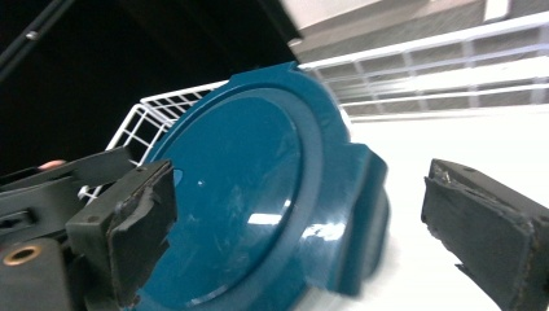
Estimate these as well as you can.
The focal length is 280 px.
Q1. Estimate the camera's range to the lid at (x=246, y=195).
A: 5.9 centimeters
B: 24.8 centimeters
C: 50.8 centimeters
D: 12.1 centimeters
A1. D

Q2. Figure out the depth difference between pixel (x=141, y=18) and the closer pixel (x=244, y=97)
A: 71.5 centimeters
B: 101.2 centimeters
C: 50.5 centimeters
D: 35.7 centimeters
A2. B

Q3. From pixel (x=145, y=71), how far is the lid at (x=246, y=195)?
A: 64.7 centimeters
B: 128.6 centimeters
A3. B

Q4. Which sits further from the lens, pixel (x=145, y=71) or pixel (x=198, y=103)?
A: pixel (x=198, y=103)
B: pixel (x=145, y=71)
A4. B

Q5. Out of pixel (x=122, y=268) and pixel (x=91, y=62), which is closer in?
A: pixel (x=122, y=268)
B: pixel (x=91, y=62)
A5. A

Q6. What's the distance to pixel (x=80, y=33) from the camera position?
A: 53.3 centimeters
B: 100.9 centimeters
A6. B

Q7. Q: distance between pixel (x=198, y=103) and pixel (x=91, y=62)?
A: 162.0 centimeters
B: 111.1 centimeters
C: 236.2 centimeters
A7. B

